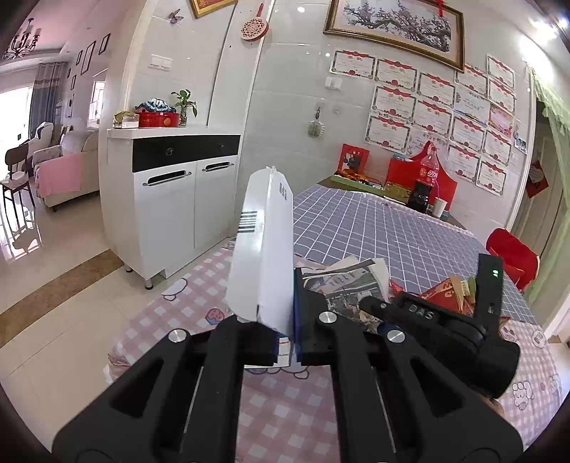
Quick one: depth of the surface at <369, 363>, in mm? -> 48
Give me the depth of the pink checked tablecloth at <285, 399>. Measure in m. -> 0.154
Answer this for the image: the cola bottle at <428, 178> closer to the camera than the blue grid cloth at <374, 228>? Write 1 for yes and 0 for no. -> 0
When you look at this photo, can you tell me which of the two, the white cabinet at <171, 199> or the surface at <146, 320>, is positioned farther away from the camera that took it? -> white cabinet at <171, 199>
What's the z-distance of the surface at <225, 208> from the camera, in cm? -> 161.4
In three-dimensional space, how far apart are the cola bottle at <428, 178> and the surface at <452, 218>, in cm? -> 35.8
